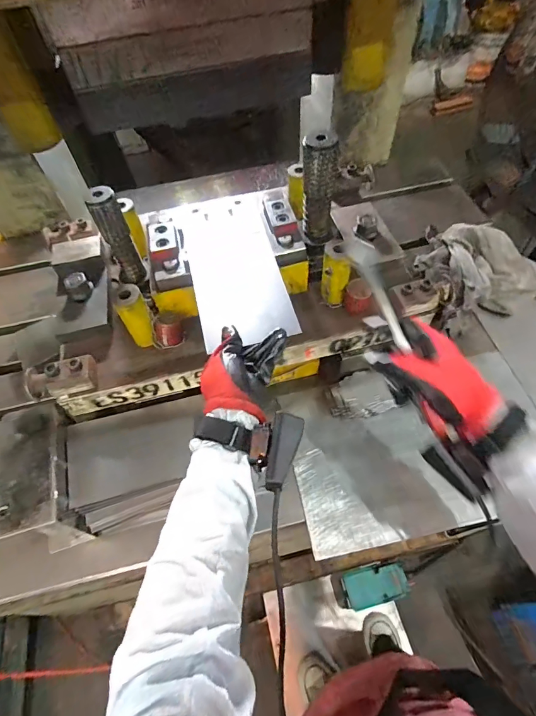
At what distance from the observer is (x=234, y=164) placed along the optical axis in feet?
6.872

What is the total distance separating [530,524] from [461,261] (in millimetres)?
550

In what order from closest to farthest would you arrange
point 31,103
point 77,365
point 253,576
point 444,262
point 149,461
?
point 31,103, point 77,365, point 149,461, point 444,262, point 253,576

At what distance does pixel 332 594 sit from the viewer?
1195mm

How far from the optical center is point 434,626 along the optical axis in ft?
4.242

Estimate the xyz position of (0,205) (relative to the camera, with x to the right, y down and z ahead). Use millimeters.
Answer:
(-618, -352, 881)

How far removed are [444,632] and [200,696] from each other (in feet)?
4.633

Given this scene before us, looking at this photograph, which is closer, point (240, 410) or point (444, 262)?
point (240, 410)

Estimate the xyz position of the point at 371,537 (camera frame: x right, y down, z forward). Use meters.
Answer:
(0.146, 0.254, 0.541)

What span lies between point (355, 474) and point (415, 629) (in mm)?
1072

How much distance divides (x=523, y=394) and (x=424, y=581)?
101.1 centimetres

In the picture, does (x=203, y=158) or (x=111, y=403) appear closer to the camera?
(x=111, y=403)

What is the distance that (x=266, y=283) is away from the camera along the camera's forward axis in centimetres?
52.4

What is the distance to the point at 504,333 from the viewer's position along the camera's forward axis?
27.73 inches

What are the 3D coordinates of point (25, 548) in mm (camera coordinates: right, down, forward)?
(-456, 359, 717)

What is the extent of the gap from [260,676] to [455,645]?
653 mm

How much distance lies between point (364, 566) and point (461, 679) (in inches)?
18.95

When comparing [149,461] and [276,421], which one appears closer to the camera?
[276,421]

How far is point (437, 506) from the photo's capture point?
565mm

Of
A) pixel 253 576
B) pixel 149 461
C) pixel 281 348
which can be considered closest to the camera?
pixel 281 348

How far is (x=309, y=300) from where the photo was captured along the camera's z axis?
60.2 centimetres

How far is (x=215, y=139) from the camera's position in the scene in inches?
79.42

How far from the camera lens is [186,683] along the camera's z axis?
0.239 meters
